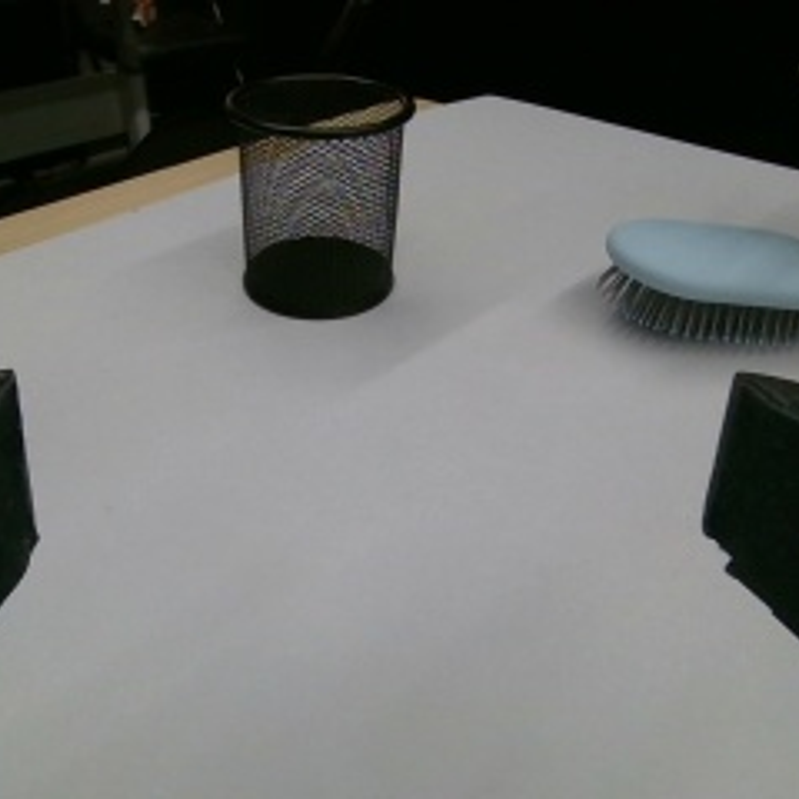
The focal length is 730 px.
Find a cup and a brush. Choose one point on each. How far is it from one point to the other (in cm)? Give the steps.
Cup: at (311, 284), depth ≈ 36.3 cm
Brush: at (707, 281), depth ≈ 34.1 cm
Gap across the image ≈ 18.8 cm
Depth gap = 36.3 - 34.1 = 2.2 cm
Straight-line distance = sqrt(gap across the image^2 + depth gap^2) = sqrt(18.8^2 + 2.2^2) = 18.9 cm
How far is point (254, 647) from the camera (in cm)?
22.5
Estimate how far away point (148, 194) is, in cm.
55.8
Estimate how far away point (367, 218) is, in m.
0.35
